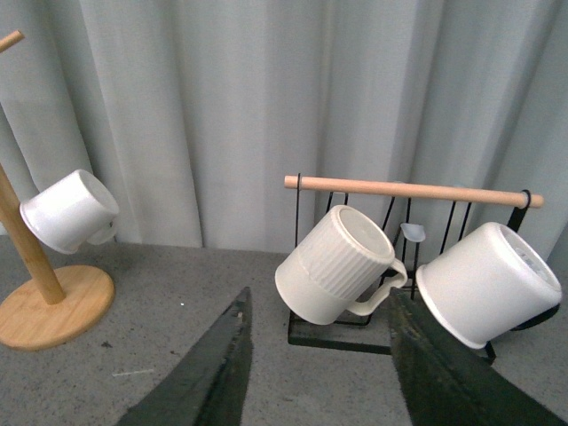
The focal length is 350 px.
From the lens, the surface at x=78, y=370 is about 36.8 centimeters away.
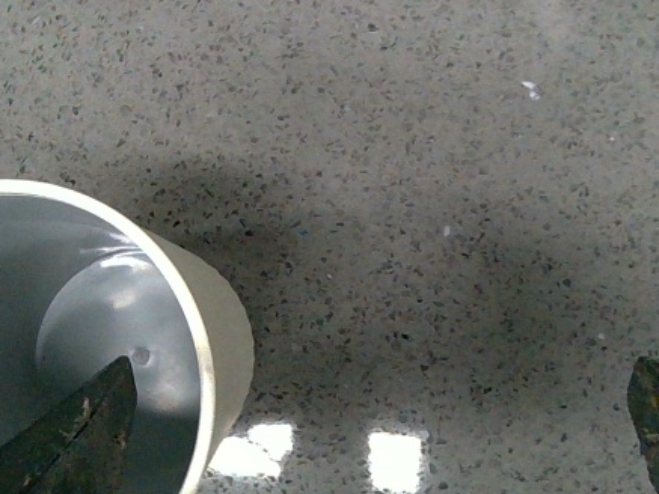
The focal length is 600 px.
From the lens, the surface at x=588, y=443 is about 19.9 centimeters away.
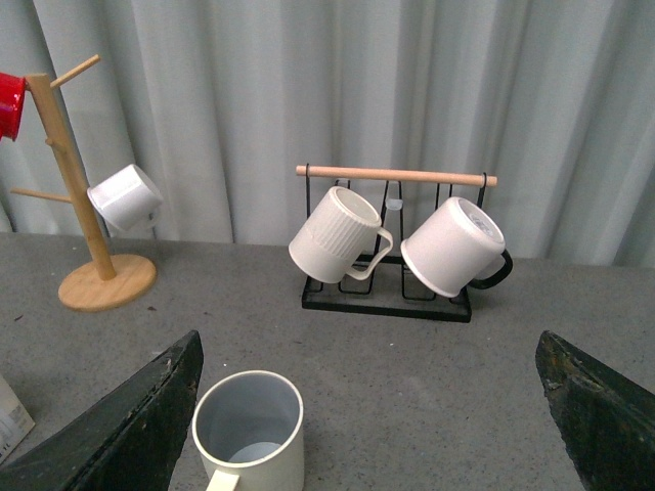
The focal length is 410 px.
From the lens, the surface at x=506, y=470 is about 35.8 centimeters away.
